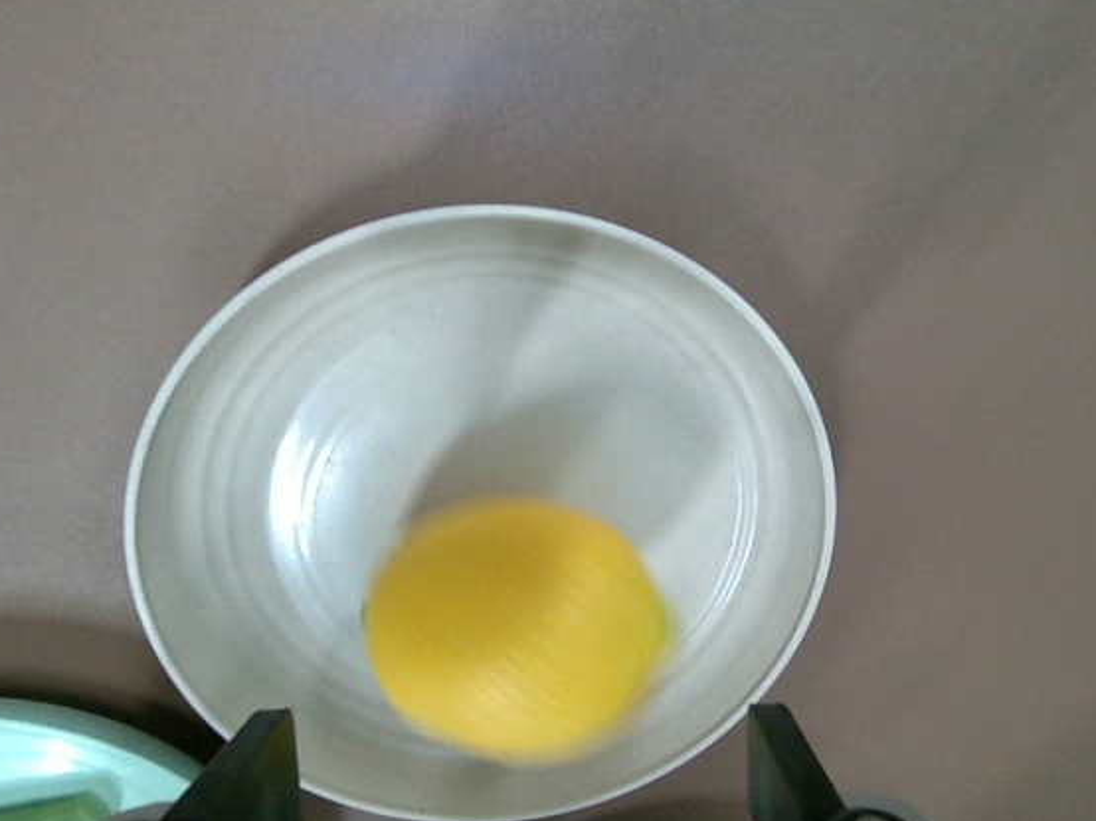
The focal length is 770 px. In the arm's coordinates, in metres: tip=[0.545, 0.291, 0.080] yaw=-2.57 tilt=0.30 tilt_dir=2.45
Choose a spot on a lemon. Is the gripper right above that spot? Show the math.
Lemon: at (515, 614)
Going straight down, the gripper lands at: (517, 618)
Gap right in the picture ~ 0.000 m
Gap up in the picture ~ 0.000 m
Picture right, in the arm's axes = (cos(yaw), sin(yaw)) = (cos(-2.57), sin(-2.57)) = (-0.841, -0.541)
Picture up, in the arm's axes = (-sin(yaw), cos(yaw)) = (0.541, -0.841)
Move = gap right * picture right + gap up * picture up = 0.000 * (-0.841, -0.541) + 0.000 * (0.541, -0.841) = (0.000, 0.000) m
New position = tip + move = (0.545, 0.291) + (0.000, 0.000) = (0.545, 0.291) m
Length of the move = sqrt(0.000**2 + 0.000**2) = 0.000 m
Lined up (within 0.02 m)? 0.000 < 0.02, so yes
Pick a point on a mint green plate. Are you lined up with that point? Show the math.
Mint green plate: at (8, 752)
Going straight down, the gripper lands at: (517, 618)
Gap right in the picture ~ -0.164 m
Gap up in the picture ~ -0.067 m
Picture right, in the arm's axes = (cos(yaw), sin(yaw)) = (cos(-2.57), sin(-2.57)) = (-0.841, -0.541)
Picture up, in the arm's axes = (-sin(yaw), cos(yaw)) = (0.541, -0.841)
Move = gap right * picture right + gap up * picture up = -0.164 * (-0.841, -0.541) + (-0.067) * (0.541, -0.841) = (0.102, 0.145) m
New position = tip + move = (0.545, 0.291) + (0.102, 0.145) = (0.647, 0.436) m
Length of the move = sqrt(0.102**2 + 0.145**2) = 0.177 m
Lined up (within 0.02 m)? 0.177 >= 0.02, so no
